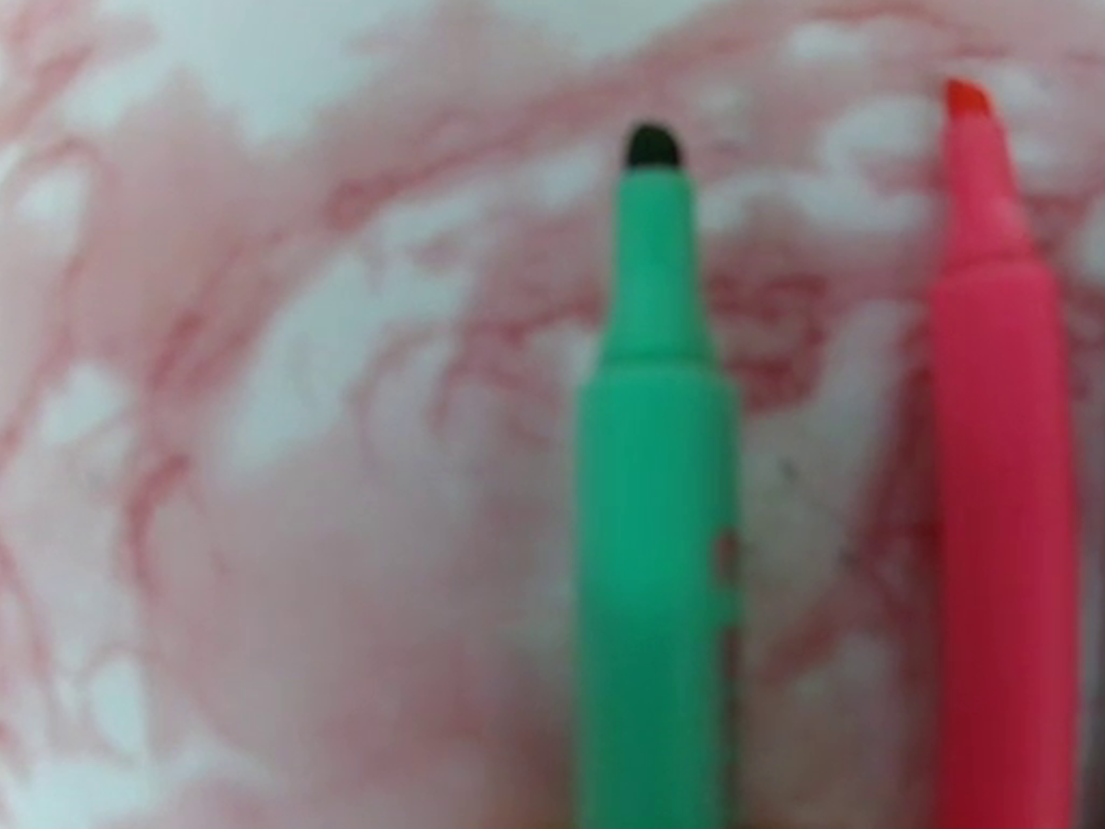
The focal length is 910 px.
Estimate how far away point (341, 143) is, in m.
0.109
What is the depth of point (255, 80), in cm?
11.1
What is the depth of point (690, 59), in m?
0.108
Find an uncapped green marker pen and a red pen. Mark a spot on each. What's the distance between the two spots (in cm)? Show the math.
Uncapped green marker pen: at (658, 509), depth ≈ 7.2 cm
Red pen: at (1004, 571), depth ≈ 8.7 cm
Difference across the image ≈ 3.6 cm
Depth difference = 8.7 - 7.2 = 1.5 cm
Distance = √(difference across the image² + depth difference²) = √(3.6² + 1.5²) = 3.9 cm
